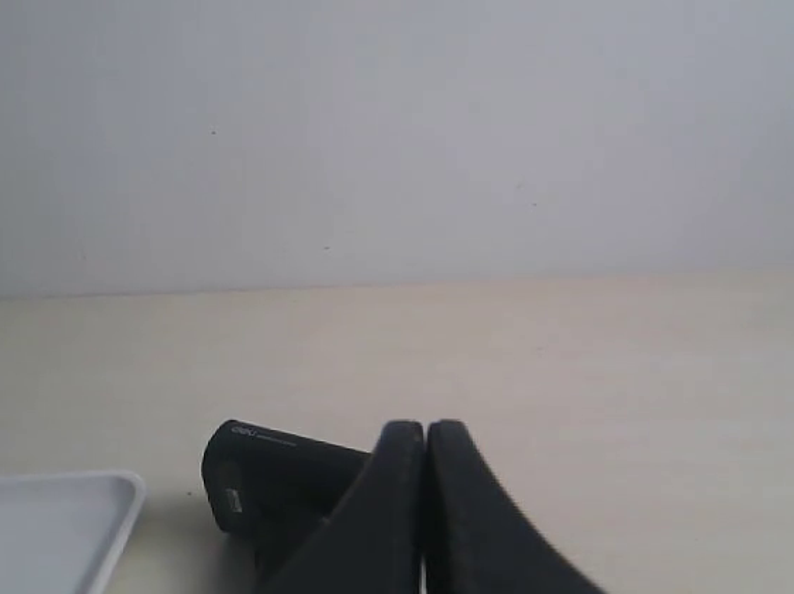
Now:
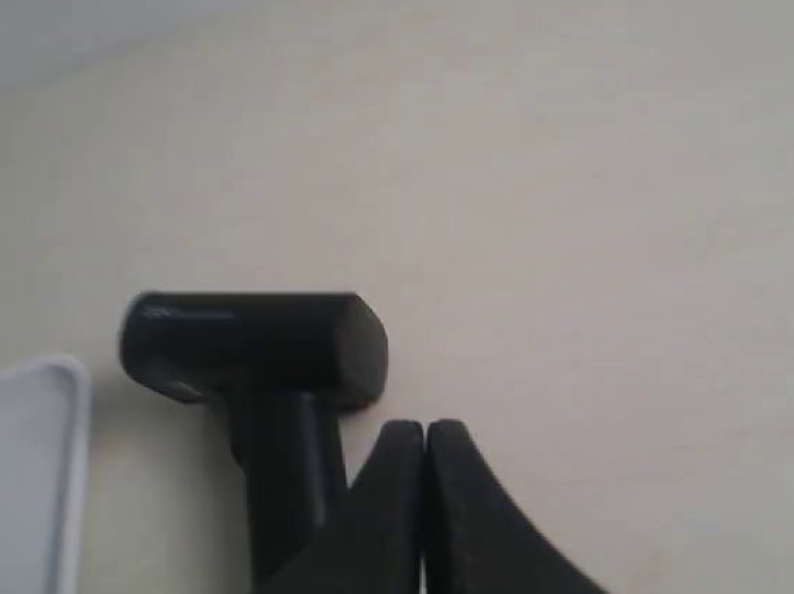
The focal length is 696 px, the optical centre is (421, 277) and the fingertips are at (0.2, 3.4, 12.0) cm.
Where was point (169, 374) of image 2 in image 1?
[231, 481]
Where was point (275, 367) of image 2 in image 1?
[314, 486]
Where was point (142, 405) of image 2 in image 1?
[179, 526]
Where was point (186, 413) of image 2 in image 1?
[212, 540]
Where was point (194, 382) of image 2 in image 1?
[244, 498]
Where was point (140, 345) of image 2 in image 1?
[221, 451]
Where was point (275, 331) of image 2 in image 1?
[323, 459]
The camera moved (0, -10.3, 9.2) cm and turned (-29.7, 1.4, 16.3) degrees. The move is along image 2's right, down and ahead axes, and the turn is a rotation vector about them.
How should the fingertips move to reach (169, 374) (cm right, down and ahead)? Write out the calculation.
In image 1: (231, 481)
Lens distortion: small
With the camera's turn undone = (231, 481) rotated by (29.7, -1.4, -16.3) degrees = (231, 164)
Disparity in y = 164 - 374 = -210 px
Pixels from centre = 164 - 277 = -113 px
Depth = (focal length × move down - pixels from centre × move ahead) / disparity = (696 × (-10.3) - (-113) × 9.2) / (-210) = (-7168.8 - (-1039.6)) / (-210) = -6129.2 / (-210) = 29.2 cm
Right of the camera = (x - centre x) × depth / focal length = (169 - 421) × 29.2 / 696 = -10.6 cm
Down from the camera = (y - centre y) × depth / focal length = (374 - 277) × 29.2 / 696 = 4.1 cm
From the fingertips = (right, down, depth) - fingertips = (-10.6, 4.1, 29.2) - (0.2, 3.4, 12.0) = (-10.8, 0.7, 17.2) cm
Between the fingers? no
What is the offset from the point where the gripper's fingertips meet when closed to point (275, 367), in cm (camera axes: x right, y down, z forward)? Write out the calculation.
In image 1: (314, 486)
Lens distortion: small
With the camera's turn undone = (314, 486) rotated by (29.7, -1.4, -16.3) degrees = (310, 145)
Disparity in y = 145 - 367 = -222 px
Pixels from centre = 145 - 277 = -132 px
Depth = (focal length × move down - pixels from centre × move ahead) / disparity = (696 × (-10.3) - (-132) × 9.2) / (-222) = (-7168.8 - (-1214.4)) / (-222) = -5954.4 / (-222) = 26.8 cm
Right of the camera = (x - centre x) × depth / focal length = (275 - 421) × 26.8 / 696 = -5.6 cm
Down from the camera = (y - centre y) × depth / focal length = (367 - 277) × 26.8 / 696 = 3.5 cm
From the fingertips = (right, down, depth) - fingertips = (-5.6, 3.5, 26.8) - (0.2, 3.4, 12.0) = (-5.8, 0.1, 14.8) cm
Between the fingers? no
